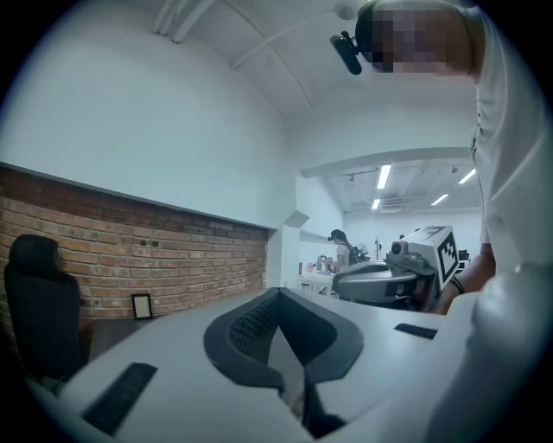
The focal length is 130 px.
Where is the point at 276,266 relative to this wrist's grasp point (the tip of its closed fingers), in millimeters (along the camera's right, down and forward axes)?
(-10, 431, 1243)

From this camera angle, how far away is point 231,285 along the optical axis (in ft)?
3.365

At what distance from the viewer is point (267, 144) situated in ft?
4.437

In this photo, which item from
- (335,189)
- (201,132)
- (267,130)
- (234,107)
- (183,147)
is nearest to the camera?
(183,147)

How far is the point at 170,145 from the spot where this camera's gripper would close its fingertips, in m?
0.923

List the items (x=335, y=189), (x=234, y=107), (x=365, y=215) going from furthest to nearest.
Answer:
(x=365, y=215) > (x=335, y=189) > (x=234, y=107)

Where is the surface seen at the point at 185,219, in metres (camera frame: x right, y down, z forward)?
(-0.611, -0.018, 0.771)

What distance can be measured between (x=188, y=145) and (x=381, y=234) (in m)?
6.064

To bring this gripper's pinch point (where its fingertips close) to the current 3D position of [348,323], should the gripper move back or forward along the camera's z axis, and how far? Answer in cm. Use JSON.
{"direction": "back", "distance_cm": 5.7}

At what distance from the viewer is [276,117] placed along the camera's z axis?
5.188 ft

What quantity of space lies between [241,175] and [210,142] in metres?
0.353

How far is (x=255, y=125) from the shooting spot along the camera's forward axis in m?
1.194

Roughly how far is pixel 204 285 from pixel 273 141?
5.468 feet

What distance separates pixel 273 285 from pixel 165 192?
126.8 centimetres

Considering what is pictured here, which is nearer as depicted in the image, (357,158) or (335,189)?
(357,158)

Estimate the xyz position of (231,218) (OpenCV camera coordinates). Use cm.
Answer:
(-33.4, -2.6, 93.1)

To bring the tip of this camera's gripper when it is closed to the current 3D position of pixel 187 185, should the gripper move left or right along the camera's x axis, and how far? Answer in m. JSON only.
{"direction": "left", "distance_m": 0.539}

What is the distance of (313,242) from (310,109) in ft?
7.886

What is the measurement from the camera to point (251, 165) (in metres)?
1.139

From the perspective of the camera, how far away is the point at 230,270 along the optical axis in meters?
1.042

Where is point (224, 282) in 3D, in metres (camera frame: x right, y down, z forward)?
(-0.430, 0.501, 0.976)

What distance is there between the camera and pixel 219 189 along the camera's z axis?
33.97 inches

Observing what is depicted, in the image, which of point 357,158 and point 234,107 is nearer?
point 234,107

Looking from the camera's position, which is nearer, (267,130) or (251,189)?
(251,189)

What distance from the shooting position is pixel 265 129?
1.345 meters

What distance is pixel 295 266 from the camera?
155.6 centimetres

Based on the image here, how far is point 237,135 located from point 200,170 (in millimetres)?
524
